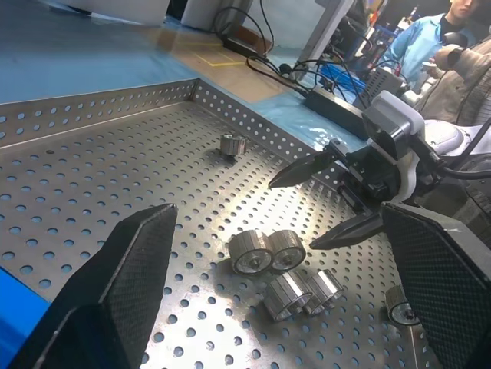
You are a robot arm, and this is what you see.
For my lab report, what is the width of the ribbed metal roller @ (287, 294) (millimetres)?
about 33mm

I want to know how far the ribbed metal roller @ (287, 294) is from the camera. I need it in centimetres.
about 21.5cm

